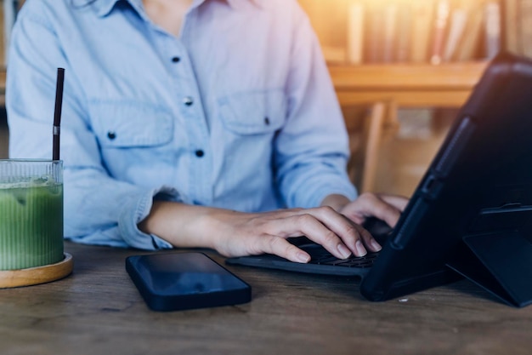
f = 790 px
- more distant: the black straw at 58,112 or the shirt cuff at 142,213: shirt cuff
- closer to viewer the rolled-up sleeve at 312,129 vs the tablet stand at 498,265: tablet stand
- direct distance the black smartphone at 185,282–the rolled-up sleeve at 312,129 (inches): 24.3
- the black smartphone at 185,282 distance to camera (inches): 25.4
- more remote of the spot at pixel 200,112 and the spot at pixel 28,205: spot at pixel 200,112
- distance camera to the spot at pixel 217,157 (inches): 43.6
